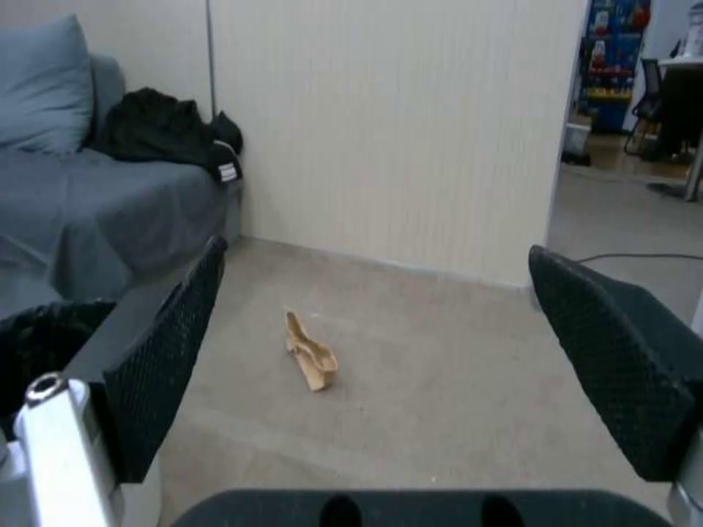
The scrap near 311,361 has a depth from the camera of 88 centimeters.
Along the viewing axis, the spot at pixel 350,48 lies beyond the spot at pixel 657,498 by 62 centimeters.
The camera depth at the spot at pixel 235,51 is 139 centimeters.
Taking depth into account, the scrap near 311,361 and the spot at pixel 383,34 are 89 centimeters apart.
The camera sees the spot at pixel 270,293 at a depth of 121 centimeters.
A string stretched from the spot at pixel 235,51 to the spot at pixel 270,293 would measure 74 centimeters.
